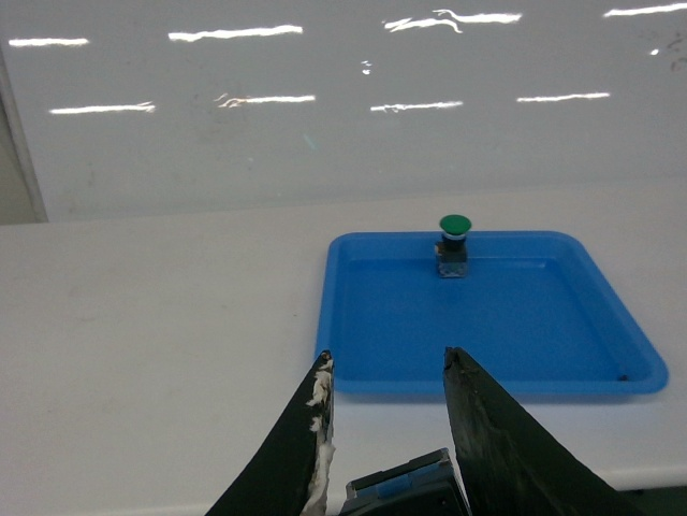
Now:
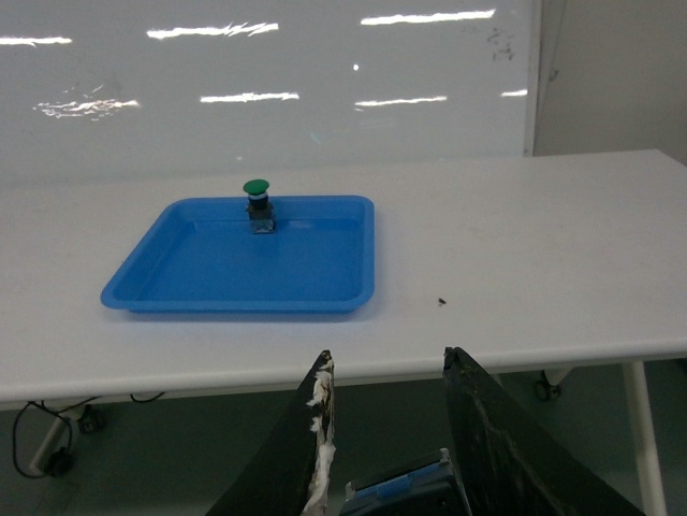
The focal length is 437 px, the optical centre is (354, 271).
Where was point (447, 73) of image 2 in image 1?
[619, 82]
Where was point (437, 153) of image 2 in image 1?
[596, 172]
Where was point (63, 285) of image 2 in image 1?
[238, 349]
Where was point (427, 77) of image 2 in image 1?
[597, 87]
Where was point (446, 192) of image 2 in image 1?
[635, 222]
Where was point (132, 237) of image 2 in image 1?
[292, 281]
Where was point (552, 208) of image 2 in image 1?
out of view
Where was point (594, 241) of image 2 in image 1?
out of view
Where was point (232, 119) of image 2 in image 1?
[371, 135]
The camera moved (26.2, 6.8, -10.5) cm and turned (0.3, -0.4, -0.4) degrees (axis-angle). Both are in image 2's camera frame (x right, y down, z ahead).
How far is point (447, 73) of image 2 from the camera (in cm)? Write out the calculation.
Match in image 1: (619, 82)
Lens distortion: small
Corrected for the turn = (619, 82) rotated by (-0.3, 0.4, 0.4) degrees = (624, 86)
Parallax in x = 624 - 447 = 177 px
Pixels from centre = 624 - 354 = 270 px
Depth = (focal length * move right - pixels from centre * move ahead) / parallax = (437 * 26.2 - 270 * (-10.5)) / 177 = (11449.4 - (-2835)) / 177 = 14284.4 / 177 = 80.7 cm
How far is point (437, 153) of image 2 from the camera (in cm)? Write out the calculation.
Match in image 1: (596, 172)
Lens distortion: small
Corrected for the turn = (596, 172) rotated by (-0.3, 0.4, 0.4) degrees = (600, 176)
Parallax in x = 600 - 437 = 163 px
Pixels from centre = 600 - 354 = 246 px
Depth = (focal length * move right - pixels from centre * move ahead) / parallax = (437 * 26.2 - 246 * (-10.5)) / 163 = (11449.4 - (-2583)) / 163 = 14032.4 / 163 = 86.1 cm
